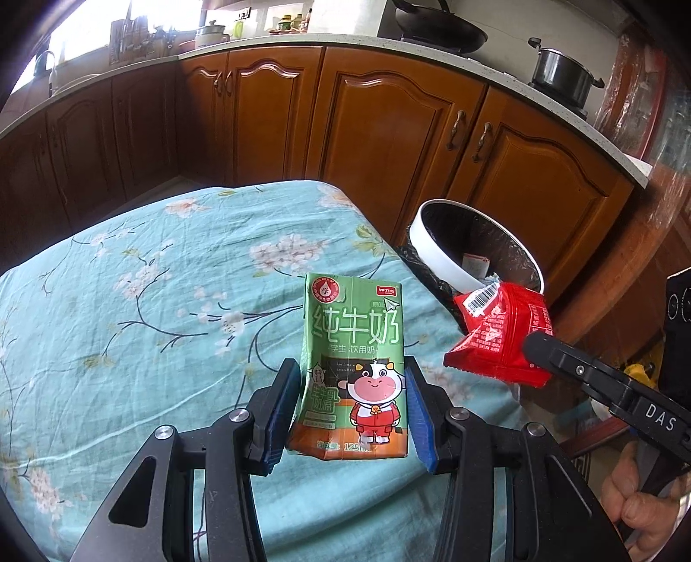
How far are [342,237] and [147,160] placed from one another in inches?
52.88

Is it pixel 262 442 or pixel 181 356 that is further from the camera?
pixel 181 356

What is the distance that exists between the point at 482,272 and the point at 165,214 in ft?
1.55

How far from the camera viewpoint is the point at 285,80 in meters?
0.64

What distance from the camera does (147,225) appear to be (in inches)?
10.70

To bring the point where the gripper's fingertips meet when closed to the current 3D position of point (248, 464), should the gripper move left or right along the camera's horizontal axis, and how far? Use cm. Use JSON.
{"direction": "left", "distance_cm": 3.0}

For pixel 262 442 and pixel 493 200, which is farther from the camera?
pixel 493 200

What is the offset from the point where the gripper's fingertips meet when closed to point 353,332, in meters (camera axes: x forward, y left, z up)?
(-0.012, -0.002, 0.018)

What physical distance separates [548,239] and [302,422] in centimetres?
75.1

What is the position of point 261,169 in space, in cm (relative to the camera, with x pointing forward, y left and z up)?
(91.4, 33.4, 47.7)

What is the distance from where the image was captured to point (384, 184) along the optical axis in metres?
0.73

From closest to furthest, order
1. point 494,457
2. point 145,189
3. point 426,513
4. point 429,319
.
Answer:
point 494,457, point 426,513, point 429,319, point 145,189

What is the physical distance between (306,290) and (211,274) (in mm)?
163

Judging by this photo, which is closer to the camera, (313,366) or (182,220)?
(313,366)

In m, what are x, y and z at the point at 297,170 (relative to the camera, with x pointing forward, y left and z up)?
(0.842, 0.174, 0.420)

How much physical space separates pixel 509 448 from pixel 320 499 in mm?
123

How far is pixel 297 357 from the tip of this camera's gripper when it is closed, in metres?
0.08

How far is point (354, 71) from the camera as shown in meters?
0.54

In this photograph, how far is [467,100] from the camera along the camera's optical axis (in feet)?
1.53

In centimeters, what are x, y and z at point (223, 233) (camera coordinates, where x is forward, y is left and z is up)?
(28.3, 14.5, 7.1)

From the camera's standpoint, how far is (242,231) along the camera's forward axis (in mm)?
289

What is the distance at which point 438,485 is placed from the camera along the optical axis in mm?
148

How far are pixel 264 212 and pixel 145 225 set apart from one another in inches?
6.49

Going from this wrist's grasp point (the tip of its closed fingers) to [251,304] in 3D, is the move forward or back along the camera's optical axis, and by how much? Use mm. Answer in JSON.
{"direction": "forward", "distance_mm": 97}

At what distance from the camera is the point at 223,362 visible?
0.609ft

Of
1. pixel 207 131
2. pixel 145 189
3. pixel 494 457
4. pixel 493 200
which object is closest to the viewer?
pixel 494 457

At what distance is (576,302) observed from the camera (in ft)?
2.18
